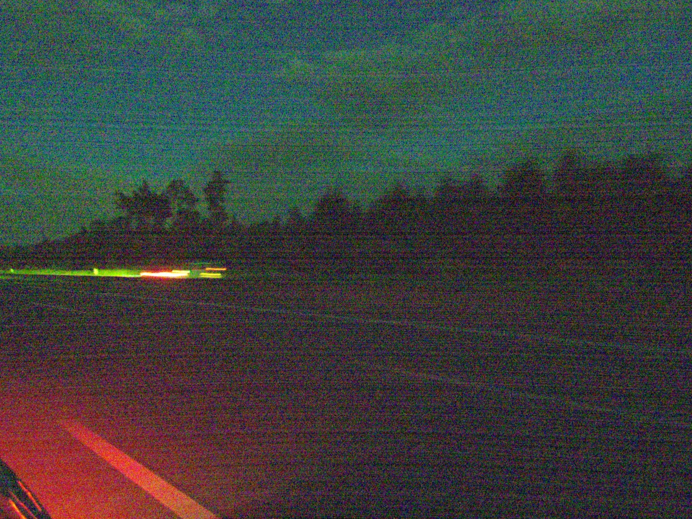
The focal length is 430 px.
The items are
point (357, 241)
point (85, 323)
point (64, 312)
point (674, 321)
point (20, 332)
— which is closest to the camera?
point (674, 321)

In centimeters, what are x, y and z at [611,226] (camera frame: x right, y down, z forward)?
(2665, -318, 4348)

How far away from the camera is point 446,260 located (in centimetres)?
4029

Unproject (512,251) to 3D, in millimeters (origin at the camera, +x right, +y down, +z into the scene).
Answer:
(19195, -853, 49776)

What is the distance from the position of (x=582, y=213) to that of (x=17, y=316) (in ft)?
170

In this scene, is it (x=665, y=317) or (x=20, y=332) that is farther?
(x=20, y=332)

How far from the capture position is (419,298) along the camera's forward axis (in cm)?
1135

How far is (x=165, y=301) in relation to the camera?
58.2 ft

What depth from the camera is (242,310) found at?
44.1 ft

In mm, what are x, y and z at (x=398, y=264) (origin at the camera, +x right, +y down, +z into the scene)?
(5489, 477, 44833)

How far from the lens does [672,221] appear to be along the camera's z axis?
42377mm

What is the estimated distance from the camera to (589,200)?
146 ft

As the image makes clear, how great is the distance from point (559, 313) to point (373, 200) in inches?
2539

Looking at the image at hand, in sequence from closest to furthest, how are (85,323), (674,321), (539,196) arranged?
(674,321) → (85,323) → (539,196)

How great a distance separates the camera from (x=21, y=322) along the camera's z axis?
1154 centimetres

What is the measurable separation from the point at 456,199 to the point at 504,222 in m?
13.4

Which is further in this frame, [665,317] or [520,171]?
[520,171]

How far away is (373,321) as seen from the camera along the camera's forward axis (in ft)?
34.6

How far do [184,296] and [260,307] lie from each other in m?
6.18

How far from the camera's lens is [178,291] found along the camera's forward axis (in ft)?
64.2

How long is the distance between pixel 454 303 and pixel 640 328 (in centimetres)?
382

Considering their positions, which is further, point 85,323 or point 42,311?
point 42,311

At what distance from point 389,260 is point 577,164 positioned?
27.6 meters
